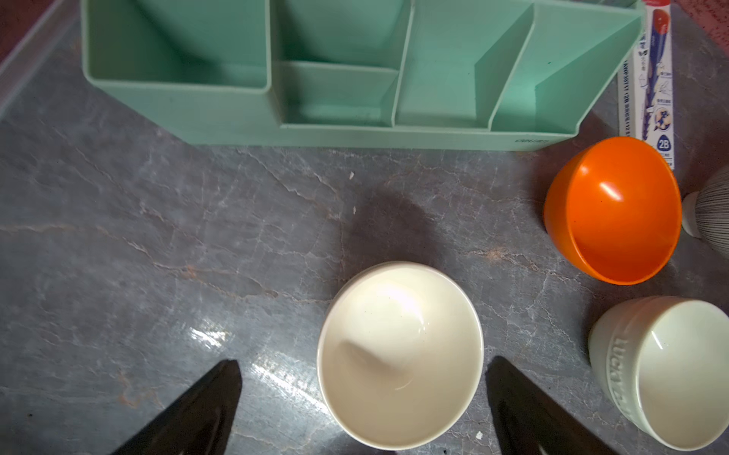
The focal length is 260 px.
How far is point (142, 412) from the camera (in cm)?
19.8
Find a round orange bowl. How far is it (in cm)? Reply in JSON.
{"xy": [613, 196], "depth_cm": 25.1}
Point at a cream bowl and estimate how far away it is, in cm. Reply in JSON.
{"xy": [401, 338], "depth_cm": 20.2}
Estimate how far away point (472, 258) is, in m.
0.25
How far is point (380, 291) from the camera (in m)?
0.20
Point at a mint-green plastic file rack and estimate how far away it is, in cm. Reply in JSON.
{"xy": [477, 74], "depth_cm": 21.4}
